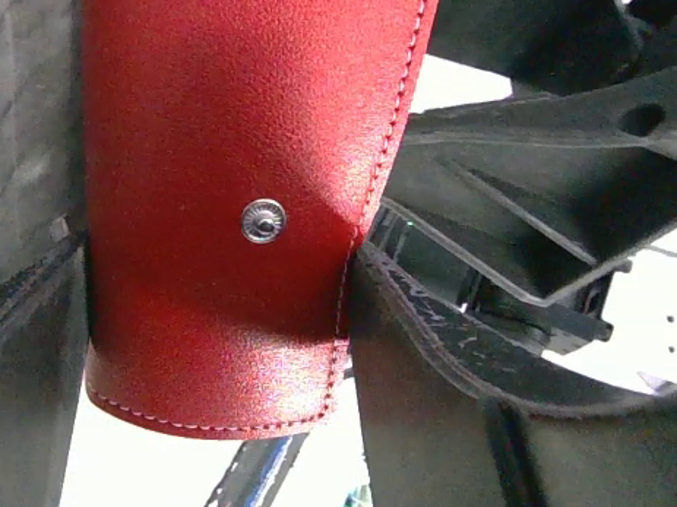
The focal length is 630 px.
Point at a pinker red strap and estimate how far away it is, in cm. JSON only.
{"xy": [259, 28], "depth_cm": 11.2}
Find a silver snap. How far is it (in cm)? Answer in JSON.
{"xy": [263, 218], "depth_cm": 12.5}
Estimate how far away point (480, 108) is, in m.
0.156
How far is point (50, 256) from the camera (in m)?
0.124
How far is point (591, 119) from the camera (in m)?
0.142
